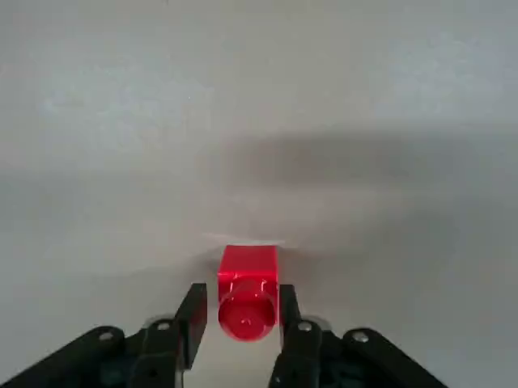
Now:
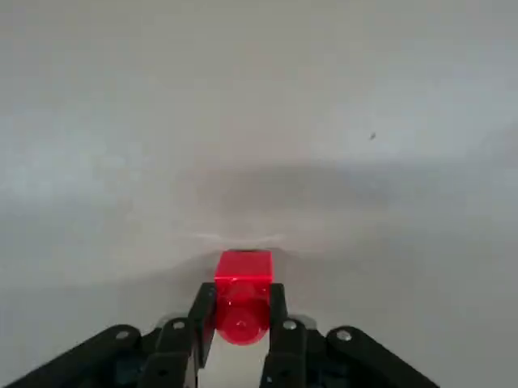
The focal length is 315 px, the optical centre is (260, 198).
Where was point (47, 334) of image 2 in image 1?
[246, 58]
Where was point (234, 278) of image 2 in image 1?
moved
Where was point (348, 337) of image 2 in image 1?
on the gripper
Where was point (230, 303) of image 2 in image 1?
moved
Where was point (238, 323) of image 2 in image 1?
moved
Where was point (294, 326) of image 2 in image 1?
on the gripper
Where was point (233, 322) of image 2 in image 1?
moved
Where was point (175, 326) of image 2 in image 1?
on the gripper
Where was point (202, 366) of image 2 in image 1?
on the gripper
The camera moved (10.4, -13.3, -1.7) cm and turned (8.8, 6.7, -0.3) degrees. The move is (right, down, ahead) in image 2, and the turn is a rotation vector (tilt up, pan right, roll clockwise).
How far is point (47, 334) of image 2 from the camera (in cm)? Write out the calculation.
In image 1: (246, 58)
Lens distortion: small
Without the rotation = (246, 58) rotated by (-8.8, -6.7, 0.3) degrees = (211, 111)
Shift in y = 111 - 334 = -223 px
Pixels from centre = 111 - 198 = -87 px
Depth = (focal length * move down - pixels from centre * move ahead) / shift = (315 * (-13.3) - (-87) * (-1.7)) / (-223) = (-4189.5 - 147.9) / (-223) = -4337.4 / (-223) = 19.5 cm
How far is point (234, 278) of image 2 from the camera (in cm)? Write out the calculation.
In image 1: it moved, so can't triangulate
Depth by eye ≈ 15.3 cm
